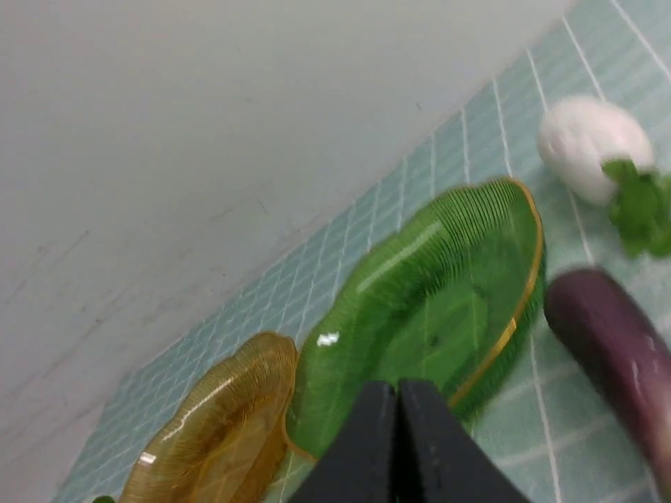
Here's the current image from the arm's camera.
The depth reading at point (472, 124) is 30 in.
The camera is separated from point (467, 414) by 16 in.
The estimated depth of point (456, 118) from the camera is 31 in.
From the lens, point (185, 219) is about 36 in away.
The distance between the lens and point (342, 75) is 30 in.
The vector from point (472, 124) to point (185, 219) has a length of 17 in.
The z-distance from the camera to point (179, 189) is 35 in.
